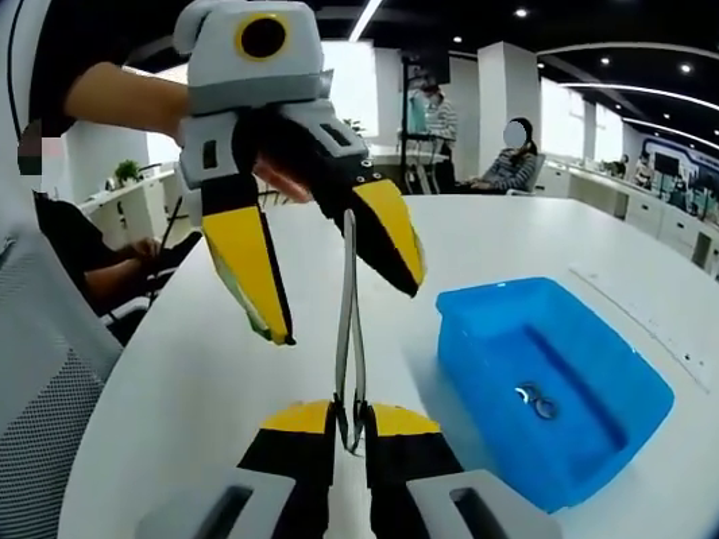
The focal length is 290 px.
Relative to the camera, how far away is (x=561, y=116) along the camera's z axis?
3.775 metres

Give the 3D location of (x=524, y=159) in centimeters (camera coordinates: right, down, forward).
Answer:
(125.9, -84.5, 180.0)

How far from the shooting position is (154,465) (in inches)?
4.42

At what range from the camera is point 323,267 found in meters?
0.357

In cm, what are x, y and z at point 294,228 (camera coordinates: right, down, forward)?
(-11.5, -7.4, 49.6)

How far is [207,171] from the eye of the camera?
101 millimetres

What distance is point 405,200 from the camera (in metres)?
0.664

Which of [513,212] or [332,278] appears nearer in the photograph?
[332,278]

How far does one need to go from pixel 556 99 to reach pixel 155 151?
705.3 cm

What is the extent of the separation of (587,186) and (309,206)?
308.3cm

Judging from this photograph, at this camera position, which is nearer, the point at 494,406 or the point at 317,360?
the point at 494,406

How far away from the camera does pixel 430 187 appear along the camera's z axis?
227.8cm

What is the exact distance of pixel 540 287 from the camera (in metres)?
0.214

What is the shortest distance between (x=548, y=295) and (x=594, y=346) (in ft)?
0.217

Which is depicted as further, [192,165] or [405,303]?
[405,303]

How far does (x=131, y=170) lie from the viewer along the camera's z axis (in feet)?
8.297

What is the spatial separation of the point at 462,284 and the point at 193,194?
0.936 feet

